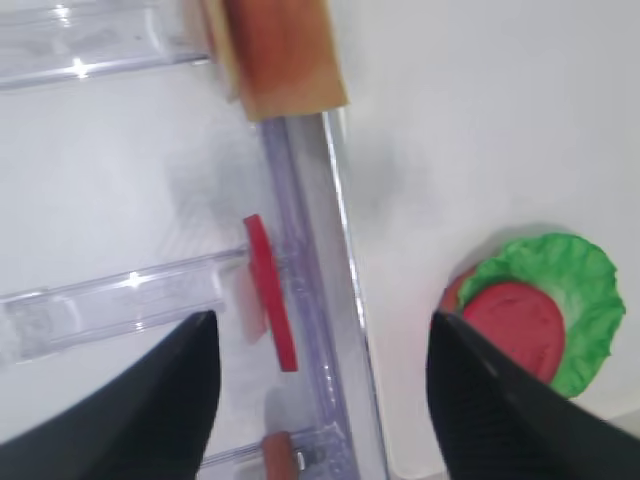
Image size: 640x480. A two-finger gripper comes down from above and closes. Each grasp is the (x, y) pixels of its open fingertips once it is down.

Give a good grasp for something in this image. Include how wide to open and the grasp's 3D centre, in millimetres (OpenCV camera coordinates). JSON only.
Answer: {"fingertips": [[239, 298], [299, 282]], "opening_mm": 31, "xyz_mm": [-26, 37, 248]}

